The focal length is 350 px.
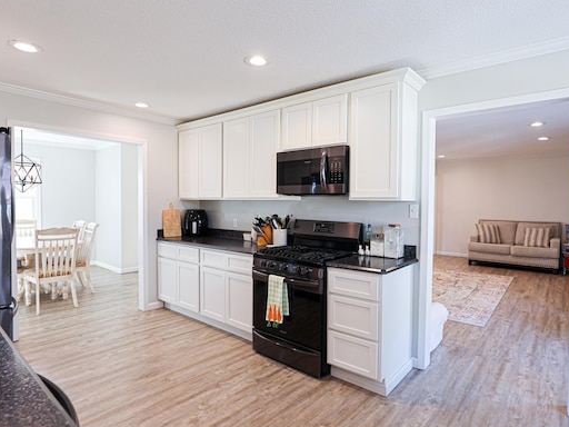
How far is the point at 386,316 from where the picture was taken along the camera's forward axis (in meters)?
2.42

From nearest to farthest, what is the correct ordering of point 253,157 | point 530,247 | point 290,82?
point 290,82 < point 253,157 < point 530,247

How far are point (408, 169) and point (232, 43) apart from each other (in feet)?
5.14

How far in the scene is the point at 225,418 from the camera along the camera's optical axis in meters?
2.20

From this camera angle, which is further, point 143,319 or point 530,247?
point 530,247

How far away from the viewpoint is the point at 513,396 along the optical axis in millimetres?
2426

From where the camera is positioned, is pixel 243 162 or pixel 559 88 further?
pixel 243 162

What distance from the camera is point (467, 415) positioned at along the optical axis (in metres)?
2.22

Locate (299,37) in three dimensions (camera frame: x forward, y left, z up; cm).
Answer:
(221, -10, 112)

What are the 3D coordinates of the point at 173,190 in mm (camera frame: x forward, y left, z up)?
(4571, 1428, 298)

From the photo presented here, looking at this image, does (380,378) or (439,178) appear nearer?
(380,378)

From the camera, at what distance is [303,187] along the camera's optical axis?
3119 mm

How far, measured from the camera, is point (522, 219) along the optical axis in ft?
24.1

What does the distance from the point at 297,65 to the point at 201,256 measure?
2183 millimetres

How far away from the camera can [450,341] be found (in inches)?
133

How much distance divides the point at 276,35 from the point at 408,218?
1726 millimetres

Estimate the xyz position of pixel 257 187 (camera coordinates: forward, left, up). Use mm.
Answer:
(3652, 280, 274)

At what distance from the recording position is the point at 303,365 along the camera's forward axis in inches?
108

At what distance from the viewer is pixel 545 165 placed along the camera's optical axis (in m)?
7.10

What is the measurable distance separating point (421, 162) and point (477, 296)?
318cm

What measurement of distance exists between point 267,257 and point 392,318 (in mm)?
1115

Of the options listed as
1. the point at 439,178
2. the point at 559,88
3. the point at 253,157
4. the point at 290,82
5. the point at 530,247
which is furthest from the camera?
the point at 439,178

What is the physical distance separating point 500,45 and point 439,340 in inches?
100
